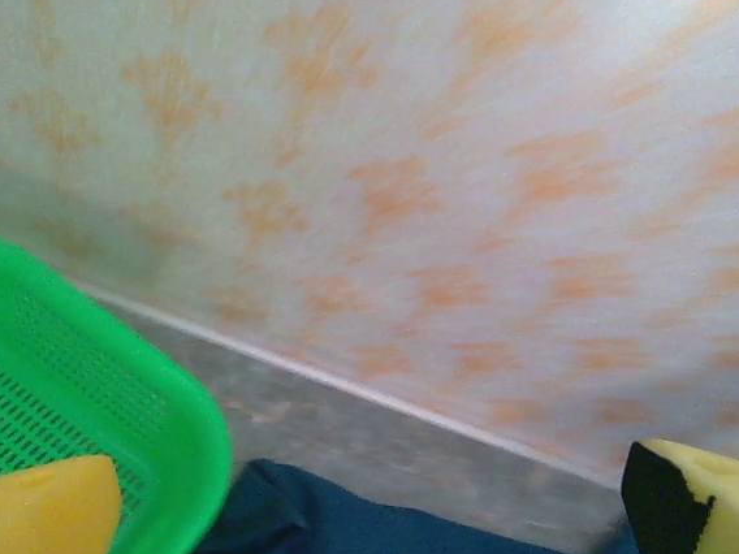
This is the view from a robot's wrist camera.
1. Quick one: depth of the surface at (42, 388)?
Estimated at 371 mm.
2. By how much does the camera's distance to the surface at (233, 299) exceed its distance to the surface at (381, 262)?
Around 70 mm deeper.
3. How far is the surface at (247, 249) from the surface at (50, 399)?
About 183 mm, straight-line.
4. From the camera, how far is the surface at (247, 249)?
About 379 mm from the camera.
5. What's the camera's distance to the surface at (163, 230)?
Maybe 381 mm.
